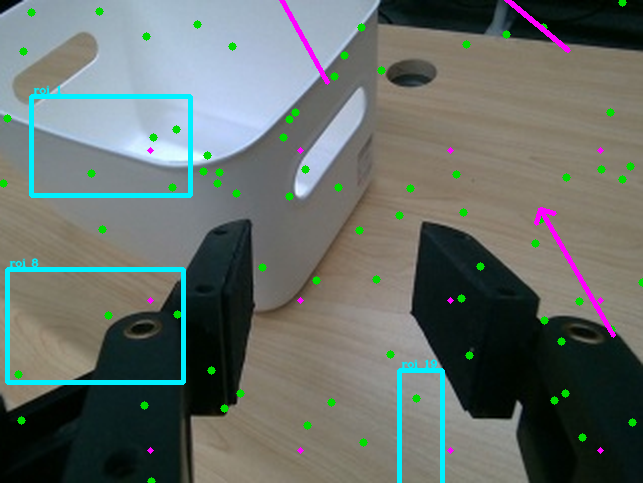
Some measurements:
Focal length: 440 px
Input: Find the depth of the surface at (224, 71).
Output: 380 mm
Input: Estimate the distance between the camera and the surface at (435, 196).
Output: 346 mm
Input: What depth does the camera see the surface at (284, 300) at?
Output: 285 mm
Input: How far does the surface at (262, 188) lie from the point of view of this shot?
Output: 202 mm
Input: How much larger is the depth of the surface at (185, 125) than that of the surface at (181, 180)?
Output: 237 mm
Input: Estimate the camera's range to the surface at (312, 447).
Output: 247 mm
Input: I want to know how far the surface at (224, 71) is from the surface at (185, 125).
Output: 74 mm
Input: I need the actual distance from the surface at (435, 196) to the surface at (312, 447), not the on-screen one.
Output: 204 mm
